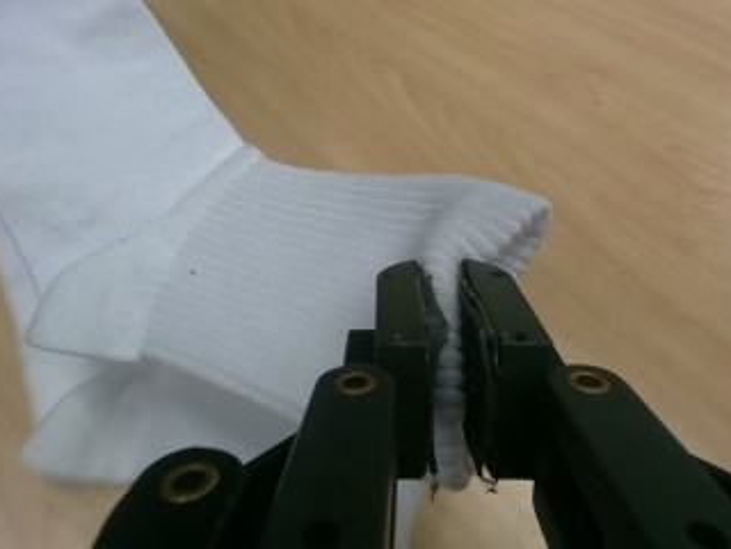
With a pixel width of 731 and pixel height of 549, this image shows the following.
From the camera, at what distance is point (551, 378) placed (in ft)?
0.230

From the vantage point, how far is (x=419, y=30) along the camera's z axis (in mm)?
275

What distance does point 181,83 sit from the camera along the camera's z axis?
191mm

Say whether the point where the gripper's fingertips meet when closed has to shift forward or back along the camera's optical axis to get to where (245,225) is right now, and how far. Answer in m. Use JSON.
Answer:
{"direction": "forward", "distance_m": 0.043}

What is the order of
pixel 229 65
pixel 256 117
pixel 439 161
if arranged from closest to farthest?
pixel 439 161, pixel 256 117, pixel 229 65

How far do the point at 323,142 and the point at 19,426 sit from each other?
17.3 centimetres

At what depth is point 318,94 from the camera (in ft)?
0.856

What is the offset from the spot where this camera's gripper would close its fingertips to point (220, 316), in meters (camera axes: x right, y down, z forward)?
(-0.055, 0.005, 0.026)

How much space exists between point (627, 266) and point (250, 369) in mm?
154

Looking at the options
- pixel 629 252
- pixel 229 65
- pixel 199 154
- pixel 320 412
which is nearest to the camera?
pixel 320 412

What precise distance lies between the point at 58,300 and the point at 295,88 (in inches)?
6.45

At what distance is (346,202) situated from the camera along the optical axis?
0.144 meters

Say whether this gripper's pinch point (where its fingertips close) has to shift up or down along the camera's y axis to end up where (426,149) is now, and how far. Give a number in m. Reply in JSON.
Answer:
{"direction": "up", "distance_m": 0.066}

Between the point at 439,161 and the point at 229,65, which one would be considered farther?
the point at 229,65

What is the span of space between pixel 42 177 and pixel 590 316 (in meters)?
0.204

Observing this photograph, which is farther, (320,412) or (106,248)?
(106,248)

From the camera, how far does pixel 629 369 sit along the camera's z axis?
0.580 ft

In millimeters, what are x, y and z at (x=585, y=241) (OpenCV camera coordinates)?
(93, -14, 203)

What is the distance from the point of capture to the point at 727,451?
0.160 meters

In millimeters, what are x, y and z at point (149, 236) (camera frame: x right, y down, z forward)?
(-69, -12, 163)

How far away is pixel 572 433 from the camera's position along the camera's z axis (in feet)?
0.201

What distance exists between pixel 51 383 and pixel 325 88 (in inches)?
7.23

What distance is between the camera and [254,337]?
0.430ft

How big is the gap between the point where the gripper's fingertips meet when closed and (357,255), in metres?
0.030

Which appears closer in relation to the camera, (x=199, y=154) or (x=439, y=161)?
(x=199, y=154)

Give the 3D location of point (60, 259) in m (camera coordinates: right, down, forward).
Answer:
(-0.100, -0.005, 0.170)

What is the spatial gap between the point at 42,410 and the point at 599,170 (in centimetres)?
25.0
